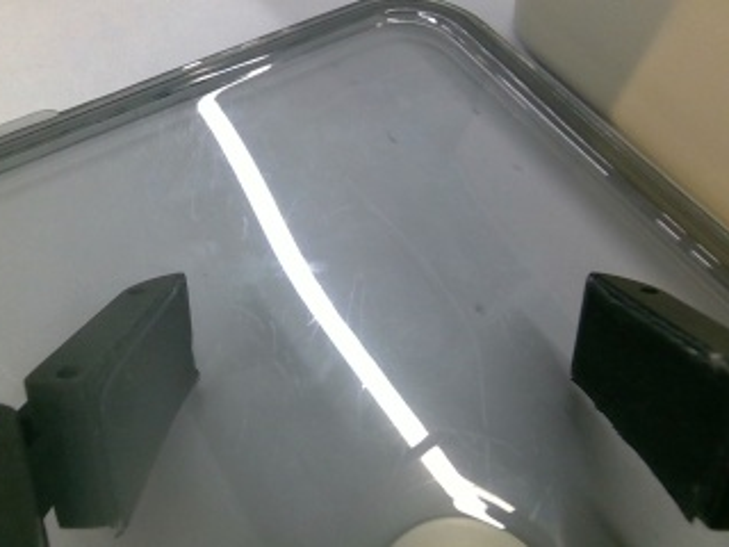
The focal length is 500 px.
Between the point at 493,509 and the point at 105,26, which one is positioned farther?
the point at 105,26

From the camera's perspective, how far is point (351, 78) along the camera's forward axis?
0.486 ft

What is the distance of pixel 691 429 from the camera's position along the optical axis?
0.220ft

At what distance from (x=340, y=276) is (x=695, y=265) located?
0.085m

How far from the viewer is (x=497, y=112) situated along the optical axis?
0.144 metres

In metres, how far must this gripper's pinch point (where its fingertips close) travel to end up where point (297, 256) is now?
0.023

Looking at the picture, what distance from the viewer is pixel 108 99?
0.454ft

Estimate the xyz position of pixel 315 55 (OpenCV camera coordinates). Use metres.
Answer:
(-0.015, -0.067, 0.152)

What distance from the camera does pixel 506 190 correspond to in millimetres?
131

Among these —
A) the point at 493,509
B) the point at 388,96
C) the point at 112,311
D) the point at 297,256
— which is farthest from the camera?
the point at 388,96

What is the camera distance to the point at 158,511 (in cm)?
9.0

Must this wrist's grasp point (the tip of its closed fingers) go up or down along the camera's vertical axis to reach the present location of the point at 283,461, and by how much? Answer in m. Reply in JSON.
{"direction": "down", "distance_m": 0.030}

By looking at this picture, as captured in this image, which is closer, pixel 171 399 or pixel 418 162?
pixel 171 399

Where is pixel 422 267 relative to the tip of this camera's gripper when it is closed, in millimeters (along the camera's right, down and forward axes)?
(11, -8, 6)

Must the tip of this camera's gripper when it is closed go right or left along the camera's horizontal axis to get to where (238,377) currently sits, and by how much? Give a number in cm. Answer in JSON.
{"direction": "left", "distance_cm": 3.0}

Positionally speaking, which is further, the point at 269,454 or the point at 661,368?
the point at 269,454

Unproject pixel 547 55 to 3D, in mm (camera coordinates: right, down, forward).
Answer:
(54, -65, 150)

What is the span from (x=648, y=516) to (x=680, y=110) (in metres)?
0.092

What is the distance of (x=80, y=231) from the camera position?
0.385 ft

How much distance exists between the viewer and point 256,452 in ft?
0.316

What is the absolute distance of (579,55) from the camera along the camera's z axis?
140 mm

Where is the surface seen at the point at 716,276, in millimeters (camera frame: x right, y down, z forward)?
(83, 1, 121)

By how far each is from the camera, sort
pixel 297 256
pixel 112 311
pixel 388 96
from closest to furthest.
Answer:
pixel 112 311, pixel 297 256, pixel 388 96

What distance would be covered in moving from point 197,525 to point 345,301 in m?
0.054

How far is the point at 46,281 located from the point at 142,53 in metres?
0.083

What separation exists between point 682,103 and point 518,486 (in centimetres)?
9.7

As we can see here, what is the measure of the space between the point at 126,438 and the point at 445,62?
0.450 ft
